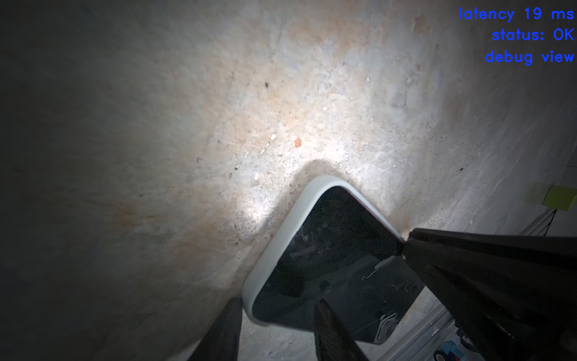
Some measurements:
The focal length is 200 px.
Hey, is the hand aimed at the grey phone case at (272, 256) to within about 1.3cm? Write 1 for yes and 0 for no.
0
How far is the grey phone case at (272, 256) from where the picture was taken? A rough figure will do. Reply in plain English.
Roughly 9cm.
